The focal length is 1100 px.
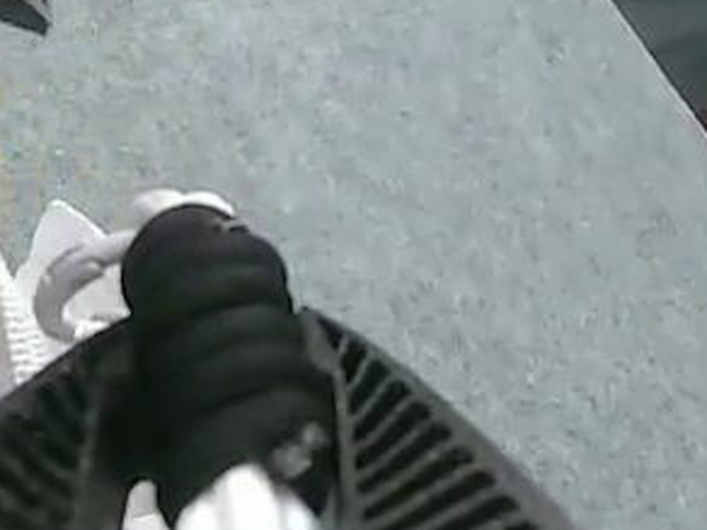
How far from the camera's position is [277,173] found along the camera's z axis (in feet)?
1.46

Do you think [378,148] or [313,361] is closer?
[313,361]

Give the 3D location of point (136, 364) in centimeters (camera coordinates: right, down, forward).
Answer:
(-2.4, 1.1, 12.1)

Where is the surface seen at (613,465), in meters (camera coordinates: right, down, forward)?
(0.104, 0.080, 0.458)

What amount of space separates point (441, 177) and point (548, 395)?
103mm

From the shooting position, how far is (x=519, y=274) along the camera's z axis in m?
0.48

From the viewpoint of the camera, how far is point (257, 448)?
0.364 ft

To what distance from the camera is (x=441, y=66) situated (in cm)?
51.6

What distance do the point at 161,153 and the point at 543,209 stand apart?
18.1cm

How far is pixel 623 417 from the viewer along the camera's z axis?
47.1cm

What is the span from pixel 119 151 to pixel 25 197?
0.04 metres

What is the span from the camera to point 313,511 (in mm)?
112

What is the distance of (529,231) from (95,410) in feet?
1.31

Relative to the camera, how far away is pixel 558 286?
0.49 metres

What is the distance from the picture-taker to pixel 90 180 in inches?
15.96

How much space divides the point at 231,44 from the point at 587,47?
203 millimetres

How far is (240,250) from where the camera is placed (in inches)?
5.12

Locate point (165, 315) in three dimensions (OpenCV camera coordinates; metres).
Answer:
(-0.021, 0.006, 0.122)

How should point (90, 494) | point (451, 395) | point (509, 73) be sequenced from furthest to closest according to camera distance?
1. point (509, 73)
2. point (451, 395)
3. point (90, 494)

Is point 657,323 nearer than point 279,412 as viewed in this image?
No

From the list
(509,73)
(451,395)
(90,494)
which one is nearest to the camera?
(90,494)

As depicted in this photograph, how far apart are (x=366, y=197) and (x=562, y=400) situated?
0.377 feet

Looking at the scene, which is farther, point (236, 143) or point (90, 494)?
point (236, 143)
